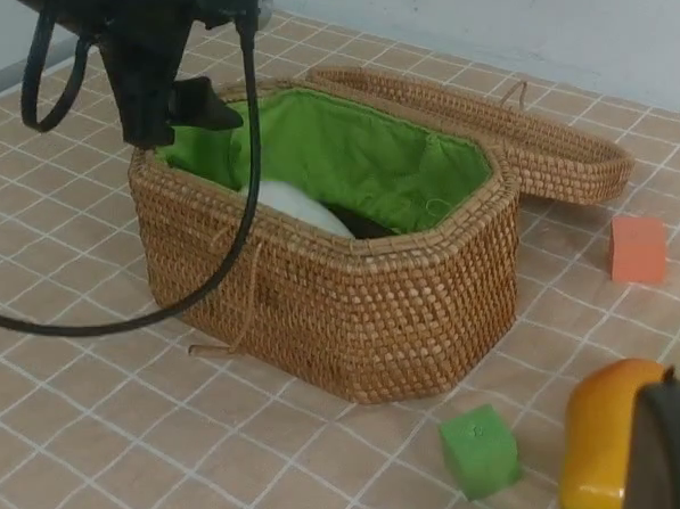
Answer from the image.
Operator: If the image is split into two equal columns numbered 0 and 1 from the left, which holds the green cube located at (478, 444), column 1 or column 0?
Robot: column 1
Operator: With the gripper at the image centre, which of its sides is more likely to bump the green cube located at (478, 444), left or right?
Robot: right
